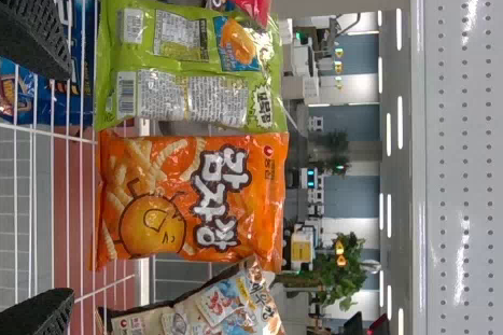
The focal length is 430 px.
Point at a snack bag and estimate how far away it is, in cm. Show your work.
Position in the image: (200, 199)
Edges: (98, 199), (282, 203)
Apparent size = sqrt((282 - 98)**2 + (203 - 199)**2) = 184 px
Real size ~ 21.1 cm
Distance = focal length * real size / apparent size = 430 * 21.1 / 184 = 49.3 cm
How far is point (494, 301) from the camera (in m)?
0.471
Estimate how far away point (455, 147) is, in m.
0.480
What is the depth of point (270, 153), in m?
0.510
